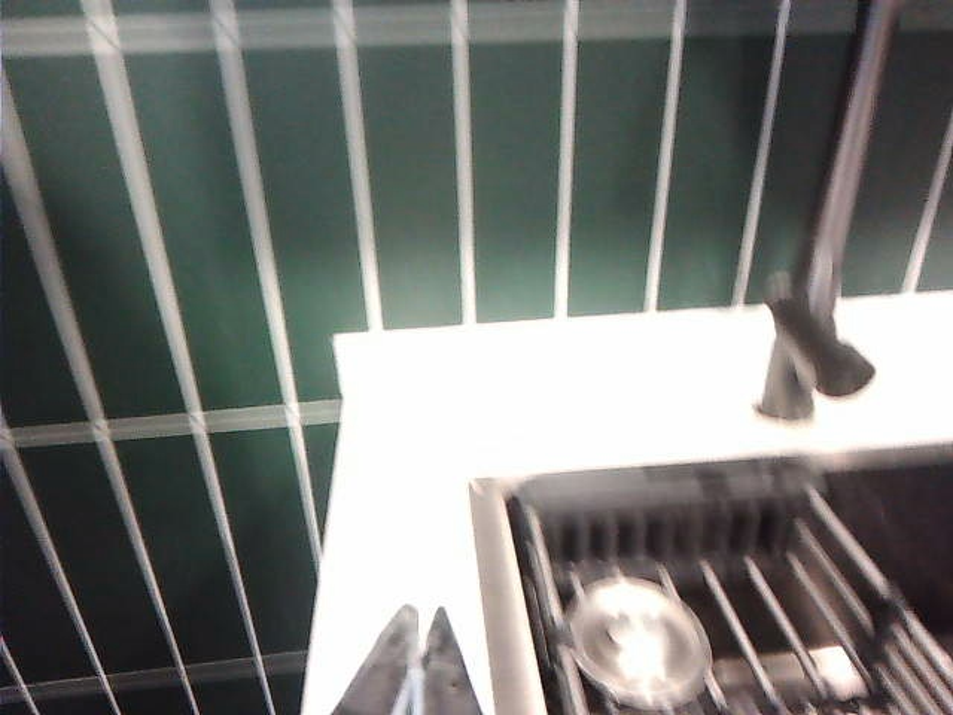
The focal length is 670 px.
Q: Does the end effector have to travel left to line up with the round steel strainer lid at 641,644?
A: no
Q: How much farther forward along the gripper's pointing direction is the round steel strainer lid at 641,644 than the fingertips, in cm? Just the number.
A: 21.2
